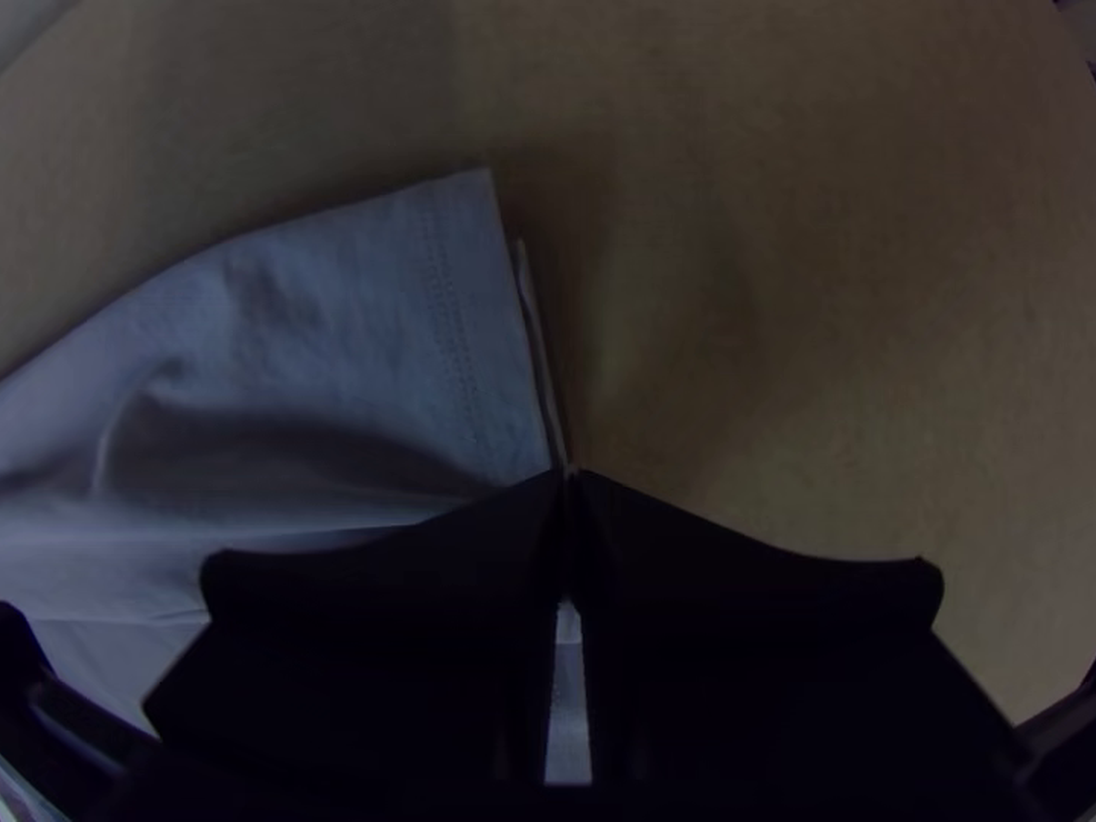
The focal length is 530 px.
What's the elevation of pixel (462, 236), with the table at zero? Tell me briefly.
It's 15 millimeters up.
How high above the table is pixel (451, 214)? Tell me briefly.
It's 15 millimeters up.
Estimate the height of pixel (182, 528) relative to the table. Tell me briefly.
Its height is 16 millimeters.
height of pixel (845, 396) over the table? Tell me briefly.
Its height is 0 millimeters.
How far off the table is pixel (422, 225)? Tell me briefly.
Its height is 15 millimeters.
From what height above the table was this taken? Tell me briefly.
The camera is at 120 millimeters.
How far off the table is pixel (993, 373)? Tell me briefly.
Its height is 0 millimeters.
